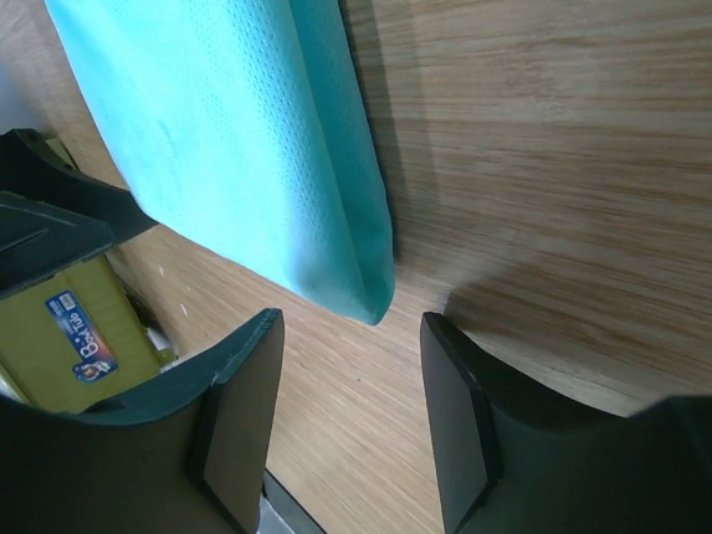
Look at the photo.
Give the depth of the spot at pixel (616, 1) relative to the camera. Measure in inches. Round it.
3 inches

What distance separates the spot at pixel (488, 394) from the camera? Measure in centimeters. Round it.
8 centimeters

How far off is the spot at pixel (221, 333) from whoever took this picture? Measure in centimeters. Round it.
39 centimeters

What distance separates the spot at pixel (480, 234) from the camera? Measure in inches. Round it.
5 inches

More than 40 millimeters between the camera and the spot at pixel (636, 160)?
Yes

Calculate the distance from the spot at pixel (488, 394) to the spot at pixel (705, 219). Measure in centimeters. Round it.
5 centimeters

